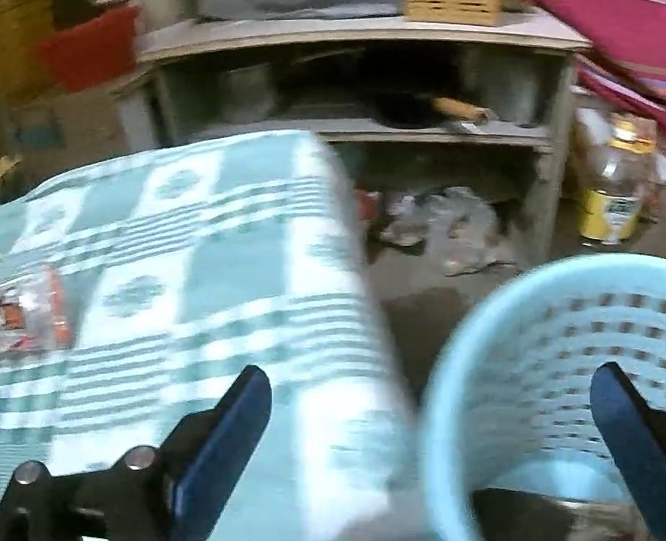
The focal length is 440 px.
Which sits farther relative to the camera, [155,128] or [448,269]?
[448,269]

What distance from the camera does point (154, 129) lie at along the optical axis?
790 millimetres

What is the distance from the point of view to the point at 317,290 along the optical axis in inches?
11.05

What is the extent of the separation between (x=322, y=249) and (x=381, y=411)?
0.14 m

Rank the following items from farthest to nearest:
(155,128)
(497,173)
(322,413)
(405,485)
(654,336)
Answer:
(497,173) → (155,128) → (654,336) → (322,413) → (405,485)

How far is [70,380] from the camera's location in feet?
0.83

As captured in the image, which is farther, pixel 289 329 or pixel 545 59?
pixel 545 59

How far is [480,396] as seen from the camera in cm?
22.4

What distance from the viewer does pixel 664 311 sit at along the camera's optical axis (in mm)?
238

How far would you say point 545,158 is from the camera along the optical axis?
71.1cm

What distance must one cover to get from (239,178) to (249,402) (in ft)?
1.08

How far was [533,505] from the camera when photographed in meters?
0.29

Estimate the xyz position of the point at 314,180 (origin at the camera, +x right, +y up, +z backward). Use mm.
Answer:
(-18, 80, -391)

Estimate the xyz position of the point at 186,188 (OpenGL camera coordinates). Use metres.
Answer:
(-0.146, 0.076, -0.412)

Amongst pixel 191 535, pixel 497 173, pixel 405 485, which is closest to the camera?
pixel 191 535

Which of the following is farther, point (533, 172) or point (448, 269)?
point (448, 269)

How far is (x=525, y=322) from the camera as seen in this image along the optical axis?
237 millimetres

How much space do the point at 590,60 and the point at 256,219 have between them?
3.295 feet

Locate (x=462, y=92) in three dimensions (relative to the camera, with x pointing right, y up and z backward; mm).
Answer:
(253, 363, -820)

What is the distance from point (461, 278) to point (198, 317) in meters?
0.78

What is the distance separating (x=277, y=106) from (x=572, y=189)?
2.420ft

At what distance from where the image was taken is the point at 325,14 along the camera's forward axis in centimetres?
69.0

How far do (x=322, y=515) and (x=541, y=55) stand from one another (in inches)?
29.11
